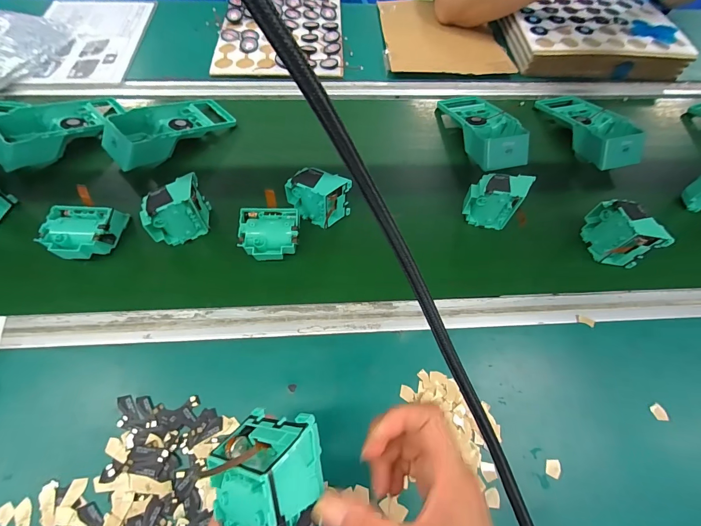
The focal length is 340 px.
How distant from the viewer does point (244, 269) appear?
1.636 feet

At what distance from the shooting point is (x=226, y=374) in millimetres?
378

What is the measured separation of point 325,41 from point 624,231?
0.623m

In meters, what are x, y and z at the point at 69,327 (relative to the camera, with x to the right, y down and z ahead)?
(-0.325, 0.074, 0.391)

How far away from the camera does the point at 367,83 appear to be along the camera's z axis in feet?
2.105

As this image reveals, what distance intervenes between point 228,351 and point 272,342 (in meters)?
0.050

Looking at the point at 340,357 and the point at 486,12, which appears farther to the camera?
the point at 486,12

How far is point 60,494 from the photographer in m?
0.320

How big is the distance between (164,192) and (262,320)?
0.196 metres

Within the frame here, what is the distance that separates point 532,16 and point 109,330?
0.910 meters

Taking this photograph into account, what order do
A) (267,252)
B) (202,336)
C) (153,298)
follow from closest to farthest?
1. (202,336)
2. (267,252)
3. (153,298)

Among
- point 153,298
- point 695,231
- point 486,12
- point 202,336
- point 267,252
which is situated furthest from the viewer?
point 486,12

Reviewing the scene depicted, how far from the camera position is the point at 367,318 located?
16.22 inches

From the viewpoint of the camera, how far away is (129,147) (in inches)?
18.82

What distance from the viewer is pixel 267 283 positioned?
0.503 m

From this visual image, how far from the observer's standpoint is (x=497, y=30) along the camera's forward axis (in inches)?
28.58

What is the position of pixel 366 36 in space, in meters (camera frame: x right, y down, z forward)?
(0.032, -0.470, 0.702)

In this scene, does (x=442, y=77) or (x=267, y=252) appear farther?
(x=442, y=77)

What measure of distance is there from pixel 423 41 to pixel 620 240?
0.542m

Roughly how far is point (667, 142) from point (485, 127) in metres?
0.379

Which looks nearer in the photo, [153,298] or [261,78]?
[153,298]

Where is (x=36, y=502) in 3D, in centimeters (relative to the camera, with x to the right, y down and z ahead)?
(-29.3, 22.3, 31.5)

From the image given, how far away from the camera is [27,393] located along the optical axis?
357 millimetres
